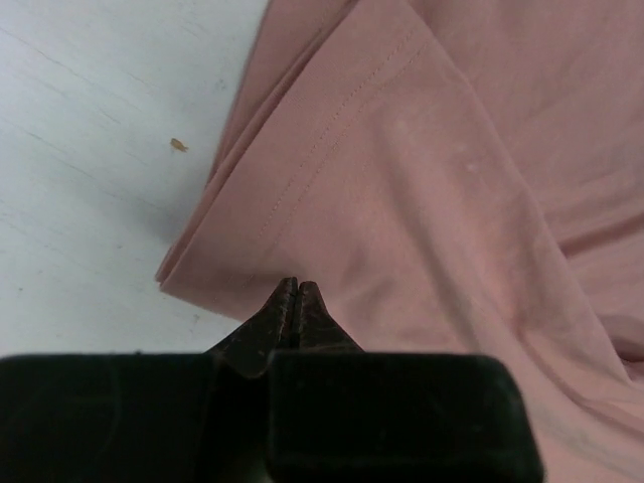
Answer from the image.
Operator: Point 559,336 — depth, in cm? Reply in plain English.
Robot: In this image, the depth of point 559,336 is roughly 17.6 centimetres.
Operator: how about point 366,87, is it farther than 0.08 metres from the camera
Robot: yes
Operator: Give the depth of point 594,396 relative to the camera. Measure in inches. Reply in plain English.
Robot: The z-distance from the camera to point 594,396 is 7.5 inches.
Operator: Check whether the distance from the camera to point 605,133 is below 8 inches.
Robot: yes
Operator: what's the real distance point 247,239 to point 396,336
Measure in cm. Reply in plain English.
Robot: The 3D distance between point 247,239 and point 396,336 comes to 8.1 centimetres.
